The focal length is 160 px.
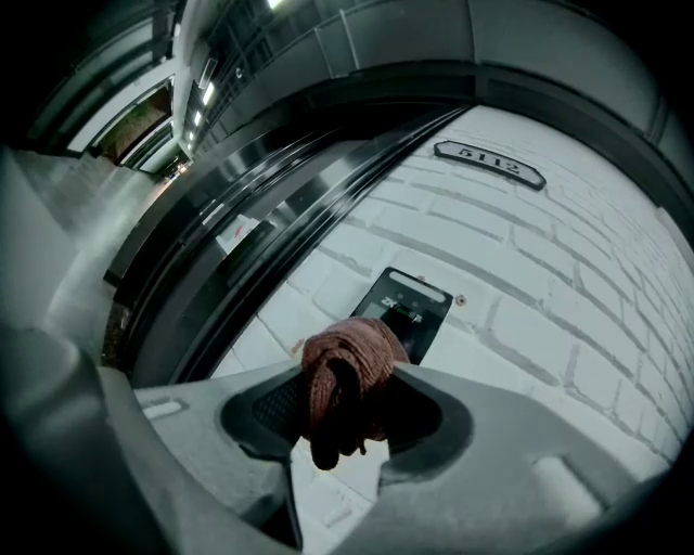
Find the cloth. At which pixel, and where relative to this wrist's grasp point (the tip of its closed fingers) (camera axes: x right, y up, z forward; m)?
(345, 374), offset (0.006, 0.005, -0.032)

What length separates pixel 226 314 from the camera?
0.182m

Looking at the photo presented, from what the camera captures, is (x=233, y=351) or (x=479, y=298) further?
(x=233, y=351)

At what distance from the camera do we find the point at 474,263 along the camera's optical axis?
0.164m

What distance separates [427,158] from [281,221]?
1.115 ft

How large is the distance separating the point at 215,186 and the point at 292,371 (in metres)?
2.134

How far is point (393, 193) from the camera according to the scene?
25.9cm

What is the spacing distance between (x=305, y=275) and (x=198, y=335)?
0.166 metres

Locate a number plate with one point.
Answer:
(488, 164)

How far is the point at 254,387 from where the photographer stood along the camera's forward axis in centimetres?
5.7

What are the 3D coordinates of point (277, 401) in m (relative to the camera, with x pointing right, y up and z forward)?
(-0.033, -0.058, 0.062)

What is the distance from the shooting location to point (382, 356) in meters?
0.081

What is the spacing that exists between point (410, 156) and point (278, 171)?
917 millimetres

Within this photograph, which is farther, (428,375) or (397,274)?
(397,274)

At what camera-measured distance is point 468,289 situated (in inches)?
5.99

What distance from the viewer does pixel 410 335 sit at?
0.125 meters

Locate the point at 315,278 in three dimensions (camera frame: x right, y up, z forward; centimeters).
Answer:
(-4.3, -0.1, 20.9)

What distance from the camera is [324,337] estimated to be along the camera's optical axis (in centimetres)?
8.0

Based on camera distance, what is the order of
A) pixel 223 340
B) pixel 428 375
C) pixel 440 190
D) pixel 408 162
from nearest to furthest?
pixel 428 375 → pixel 223 340 → pixel 440 190 → pixel 408 162
